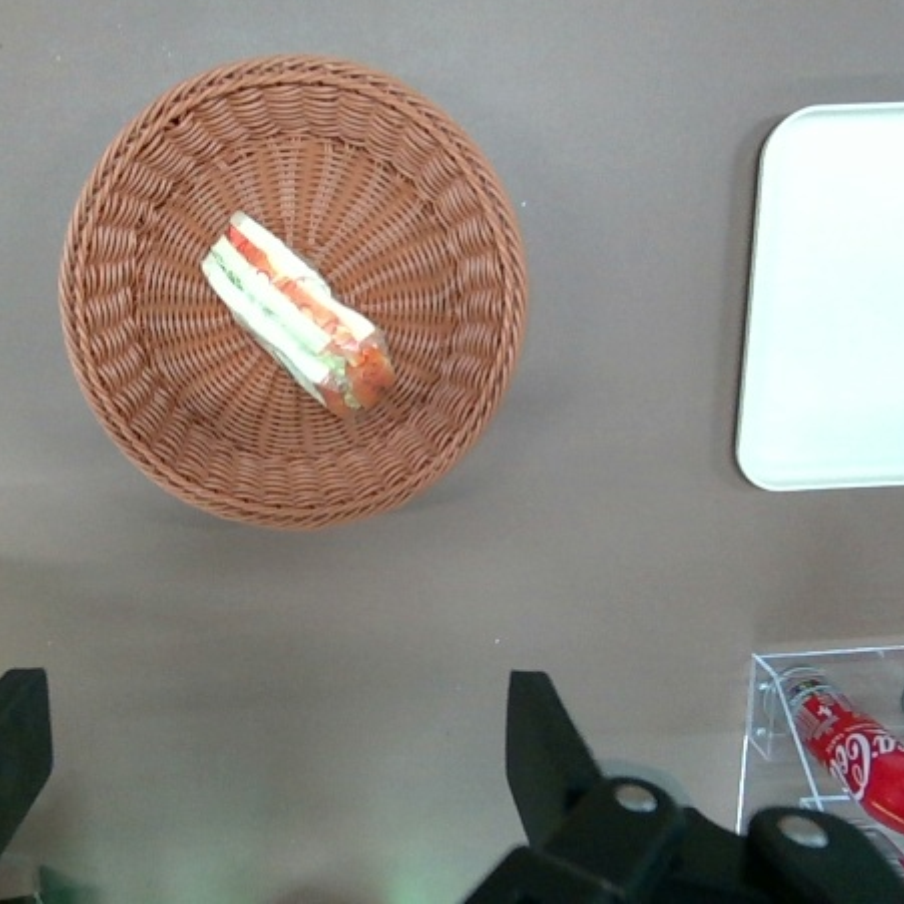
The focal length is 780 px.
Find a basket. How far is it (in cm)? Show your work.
Pixel: (321, 147)
Opposite edges: (188, 501), (398, 82)
Span in the image = √((398 - 188)² + (501 - 82)²) = 469 px
Actual span ≈ 29.2 cm
Distance = focal length · actual span / span in the image = 780 · 29.2 / 469 = 48.6 cm
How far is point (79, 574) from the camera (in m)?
0.59
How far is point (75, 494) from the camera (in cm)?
57.5
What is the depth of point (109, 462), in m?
0.57
